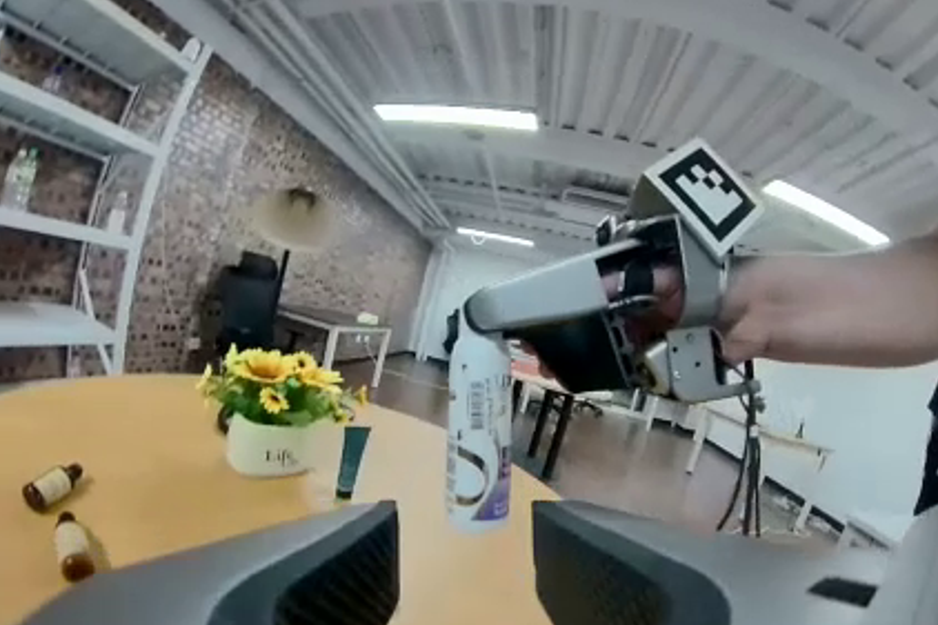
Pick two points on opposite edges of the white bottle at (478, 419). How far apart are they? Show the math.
Actual size ≈ 3.2 cm
Opposite edges: (450, 419), (510, 421)
Size in pixels = sqrt((510 - 450)^2 + (421 - 419)^2) = 60 px
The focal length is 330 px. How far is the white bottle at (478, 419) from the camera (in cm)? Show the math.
Depth = focal length * actual size / size in pixels = 330 * 3.2 / 60 = 17.6 cm
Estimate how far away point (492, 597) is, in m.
0.31
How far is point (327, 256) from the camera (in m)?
3.55
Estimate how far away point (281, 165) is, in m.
2.54
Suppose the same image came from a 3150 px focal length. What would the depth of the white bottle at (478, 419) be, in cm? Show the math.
Depth = focal length * actual size / size in pixels = 3150 * 3.2 / 60 = 168.0 cm
